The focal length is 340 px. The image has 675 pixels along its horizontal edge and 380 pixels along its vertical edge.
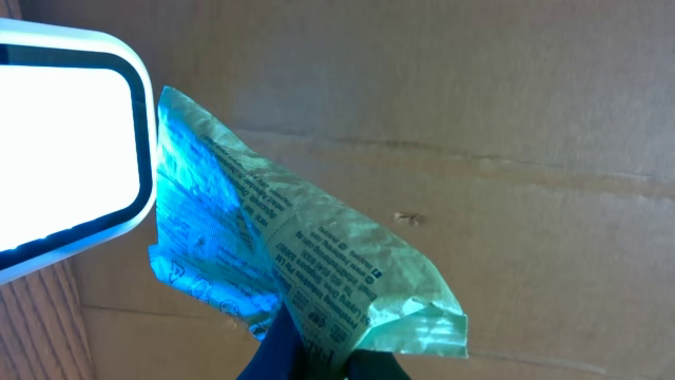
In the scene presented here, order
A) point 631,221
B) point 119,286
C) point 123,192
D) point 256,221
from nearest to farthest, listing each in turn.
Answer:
point 256,221
point 123,192
point 631,221
point 119,286

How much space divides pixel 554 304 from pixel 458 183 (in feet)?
0.359

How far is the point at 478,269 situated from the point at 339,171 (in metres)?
0.112

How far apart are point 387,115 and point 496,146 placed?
66mm

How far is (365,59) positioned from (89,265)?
0.238m

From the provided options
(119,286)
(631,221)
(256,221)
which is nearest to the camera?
(256,221)

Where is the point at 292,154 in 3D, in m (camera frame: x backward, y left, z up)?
(-0.212, 0.026, 0.021)

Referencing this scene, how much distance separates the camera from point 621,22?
17.4cm

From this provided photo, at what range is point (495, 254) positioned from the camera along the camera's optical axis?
0.719ft

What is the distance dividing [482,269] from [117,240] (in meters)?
0.252

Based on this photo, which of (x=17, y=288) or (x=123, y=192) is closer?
(x=123, y=192)

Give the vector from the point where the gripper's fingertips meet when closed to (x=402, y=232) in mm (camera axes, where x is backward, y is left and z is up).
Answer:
(-126, -44, 6)

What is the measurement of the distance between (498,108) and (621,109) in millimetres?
66

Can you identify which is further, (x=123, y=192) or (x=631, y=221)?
(x=631, y=221)

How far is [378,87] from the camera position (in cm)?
19.5

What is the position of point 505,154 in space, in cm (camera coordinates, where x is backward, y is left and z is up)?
(-19.9, -10.0, 2.0)

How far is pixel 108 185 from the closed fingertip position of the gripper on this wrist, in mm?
115

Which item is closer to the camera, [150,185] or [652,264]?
[150,185]

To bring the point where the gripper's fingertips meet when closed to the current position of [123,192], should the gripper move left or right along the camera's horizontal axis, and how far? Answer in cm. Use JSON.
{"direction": "left", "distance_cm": 9.4}

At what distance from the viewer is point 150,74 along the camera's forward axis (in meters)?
0.202

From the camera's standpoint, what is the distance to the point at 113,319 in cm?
26.4

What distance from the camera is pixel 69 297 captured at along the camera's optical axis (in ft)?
0.757

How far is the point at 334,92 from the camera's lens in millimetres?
198

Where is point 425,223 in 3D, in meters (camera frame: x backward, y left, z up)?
(-0.217, -0.058, -0.022)

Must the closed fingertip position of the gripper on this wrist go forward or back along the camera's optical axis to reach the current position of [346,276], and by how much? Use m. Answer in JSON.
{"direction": "back", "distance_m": 0.022}

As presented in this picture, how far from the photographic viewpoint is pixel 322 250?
0.076 metres

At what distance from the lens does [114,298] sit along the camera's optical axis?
258 mm
